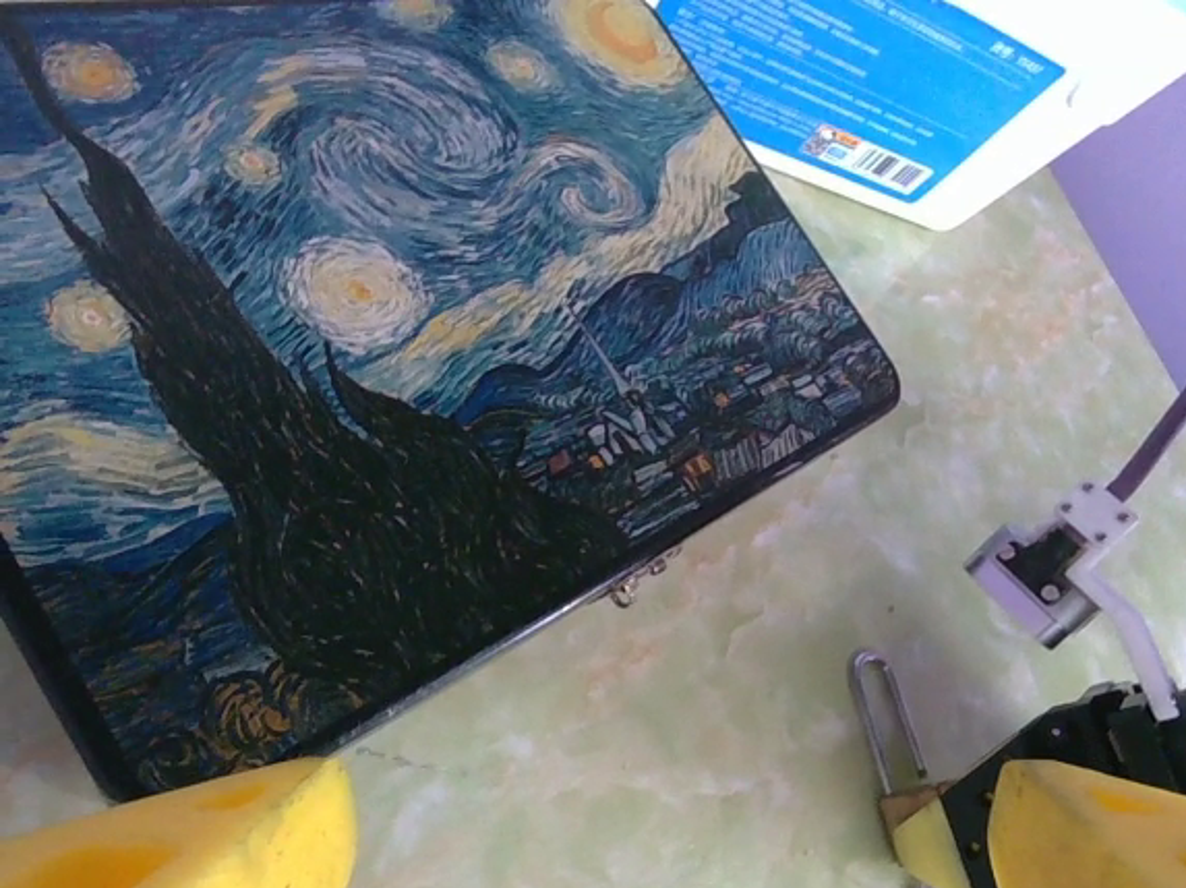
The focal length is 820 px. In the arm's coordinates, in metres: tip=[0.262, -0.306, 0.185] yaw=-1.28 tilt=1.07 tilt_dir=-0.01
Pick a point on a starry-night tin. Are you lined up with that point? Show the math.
Starry-night tin: pixel (373, 352)
Spot straight below the gripper: (386, 841)
Error right in the picture ≈ -0.037 m
Error up in the picture ≈ 0.098 m
Picture right, in the arm's axes = (cos(yaw), sin(yaw)) = (cos(-1.28), sin(-1.28)) = (0.287, -0.958)
Picture up, in the arm's axes = (-sin(yaw), cos(yaw)) = (0.958, 0.287)
Move = error right × picture right + error up × picture up = -0.037 × (0.287, -0.958) + 0.098 × (0.958, 0.287) = (0.083, 0.064) m
New position = tip + move = (0.262, -0.306) + (0.083, 0.064) = (0.345, -0.242) m
Distance to move = √(0.083² + 0.064²) = 0.105 m
Lined up (within 0.02 m)? 0.105 ≥ 0.02, so no
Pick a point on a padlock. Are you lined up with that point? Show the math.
Padlock: pixel (888, 715)
Spot straight below the gripper: (386, 841)
Error right in the picture ≈ 0.191 m
Error up in the picture ≈ 0.058 m
Picture right, in the arm's axes = (cos(yaw), sin(yaw)) = (cos(-1.28), sin(-1.28)) = (0.287, -0.958)
Picture up, in the arm's axes = (-sin(yaw), cos(yaw)) = (0.958, 0.287)
Move = error right × picture right + error up × picture up = 0.191 × (0.287, -0.958) + 0.058 × (0.958, 0.287) = (0.110, -0.166) m
New position = tip + move = (0.262, -0.306) + (0.110, -0.166) = (0.372, -0.472) m
Distance to move = √(0.110² + (-0.166)²) = 0.199 m
Lined up (within 0.02 m)? 0.199 ≥ 0.02, so no
